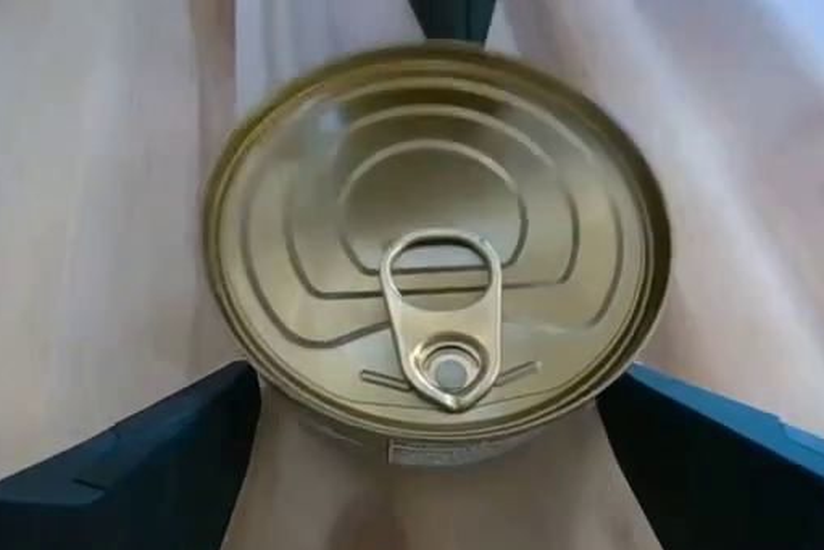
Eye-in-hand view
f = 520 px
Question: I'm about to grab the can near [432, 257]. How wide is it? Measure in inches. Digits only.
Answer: 3.1

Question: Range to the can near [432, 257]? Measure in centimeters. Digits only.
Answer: 9.0

